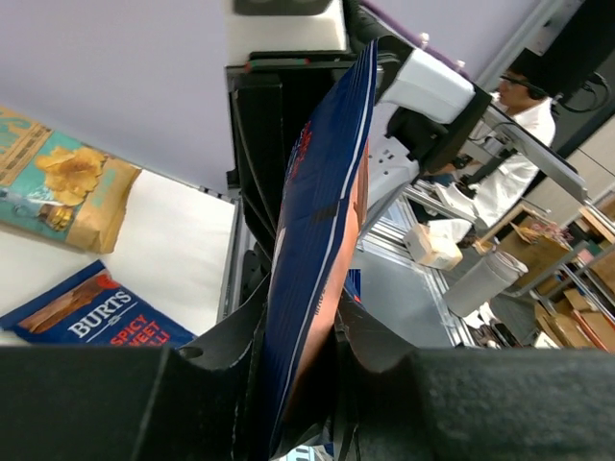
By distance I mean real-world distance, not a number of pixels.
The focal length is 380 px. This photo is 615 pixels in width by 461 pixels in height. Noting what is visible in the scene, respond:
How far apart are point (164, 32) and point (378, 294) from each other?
64.9 centimetres

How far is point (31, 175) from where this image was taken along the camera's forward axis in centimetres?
48.2

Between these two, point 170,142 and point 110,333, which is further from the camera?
point 170,142

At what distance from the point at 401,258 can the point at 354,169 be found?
92.8 centimetres

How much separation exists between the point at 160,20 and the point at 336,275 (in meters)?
0.697

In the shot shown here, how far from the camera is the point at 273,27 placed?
6.79 inches

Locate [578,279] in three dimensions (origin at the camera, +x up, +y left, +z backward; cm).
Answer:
(-38.8, -232.9, -319.5)

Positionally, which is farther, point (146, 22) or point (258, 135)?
point (146, 22)

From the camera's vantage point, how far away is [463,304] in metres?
0.917

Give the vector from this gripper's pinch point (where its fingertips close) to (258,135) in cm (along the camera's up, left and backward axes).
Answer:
(6.7, 2.2, -3.1)

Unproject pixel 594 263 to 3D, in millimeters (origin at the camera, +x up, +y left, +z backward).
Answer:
(-249, -2399, -3113)

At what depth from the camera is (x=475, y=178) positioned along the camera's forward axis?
1.422 metres

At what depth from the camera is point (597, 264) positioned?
3.111m

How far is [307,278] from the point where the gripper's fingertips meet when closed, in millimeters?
58

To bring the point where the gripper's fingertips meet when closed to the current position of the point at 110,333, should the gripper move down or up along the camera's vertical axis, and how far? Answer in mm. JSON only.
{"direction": "down", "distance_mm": 96}

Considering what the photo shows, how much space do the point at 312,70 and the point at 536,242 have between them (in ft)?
12.636

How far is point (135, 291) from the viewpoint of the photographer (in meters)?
0.515

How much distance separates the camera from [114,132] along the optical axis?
2.429 feet

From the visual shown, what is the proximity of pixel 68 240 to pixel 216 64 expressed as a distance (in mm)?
397

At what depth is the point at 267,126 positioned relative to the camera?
17.9 cm

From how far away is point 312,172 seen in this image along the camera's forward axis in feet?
0.364

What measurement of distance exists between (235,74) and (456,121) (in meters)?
0.364

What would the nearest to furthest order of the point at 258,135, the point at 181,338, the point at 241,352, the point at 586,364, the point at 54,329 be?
the point at 586,364, the point at 241,352, the point at 258,135, the point at 54,329, the point at 181,338

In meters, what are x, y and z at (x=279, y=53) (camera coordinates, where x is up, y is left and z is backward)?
(0.087, 0.014, -0.178)

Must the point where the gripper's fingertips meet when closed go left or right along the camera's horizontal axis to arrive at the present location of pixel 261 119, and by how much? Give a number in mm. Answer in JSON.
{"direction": "left", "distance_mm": 20}

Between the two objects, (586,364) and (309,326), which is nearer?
(586,364)

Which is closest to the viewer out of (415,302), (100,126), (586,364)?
(586,364)
